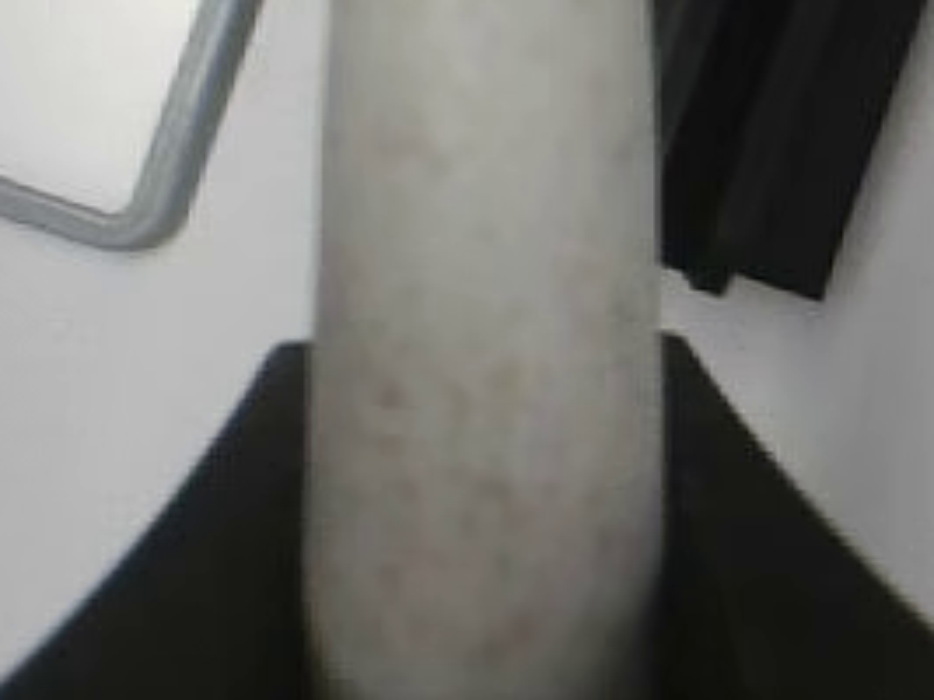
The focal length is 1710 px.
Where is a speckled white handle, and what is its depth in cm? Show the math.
Location: (487, 453)
Edge pixels: (327, 178), (652, 178)
Size in pixels = 652 - 327 = 325 px
Actual size: about 1.9 cm
Depth = focal length * actual size / size in pixels = 1710 * 1.9 / 325 = 10.0 cm
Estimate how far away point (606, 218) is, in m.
0.097
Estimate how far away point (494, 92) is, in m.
0.096
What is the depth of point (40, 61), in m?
0.366
